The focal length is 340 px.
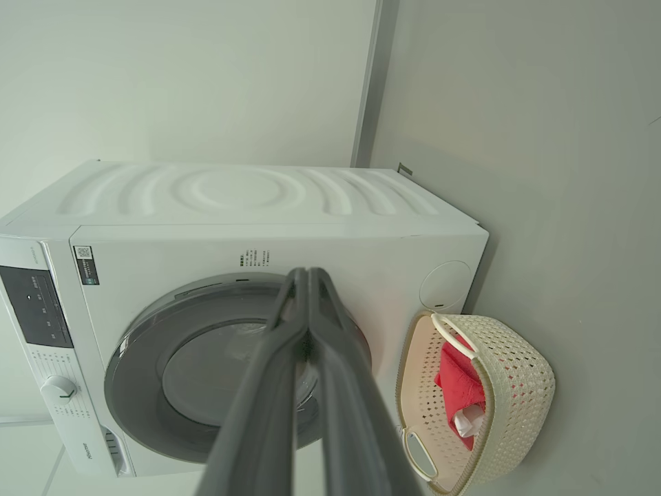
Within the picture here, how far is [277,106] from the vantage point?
1.018 meters

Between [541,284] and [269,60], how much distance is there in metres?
0.871

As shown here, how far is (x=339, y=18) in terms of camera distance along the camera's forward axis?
3.176ft

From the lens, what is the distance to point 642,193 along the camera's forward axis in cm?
40.9

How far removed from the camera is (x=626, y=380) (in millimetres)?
403

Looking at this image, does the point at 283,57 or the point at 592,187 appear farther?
the point at 283,57

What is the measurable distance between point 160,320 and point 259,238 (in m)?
0.187

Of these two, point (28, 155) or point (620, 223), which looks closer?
point (620, 223)

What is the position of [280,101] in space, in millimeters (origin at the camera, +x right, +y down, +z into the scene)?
(-150, -426, 1013)

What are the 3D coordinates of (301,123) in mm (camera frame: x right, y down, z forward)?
(-92, -374, 1052)

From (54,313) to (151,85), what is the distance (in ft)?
2.398

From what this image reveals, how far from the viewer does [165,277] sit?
0.466 meters

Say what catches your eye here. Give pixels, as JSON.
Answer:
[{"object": "basket", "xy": [523, 386]}, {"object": "washing machine", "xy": [241, 207]}]

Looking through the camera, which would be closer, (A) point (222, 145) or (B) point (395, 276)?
(B) point (395, 276)

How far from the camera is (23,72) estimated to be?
31.76 inches

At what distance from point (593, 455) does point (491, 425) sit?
0.132 metres

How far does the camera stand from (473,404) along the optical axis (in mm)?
520

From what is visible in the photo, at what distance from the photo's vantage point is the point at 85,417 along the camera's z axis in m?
0.506
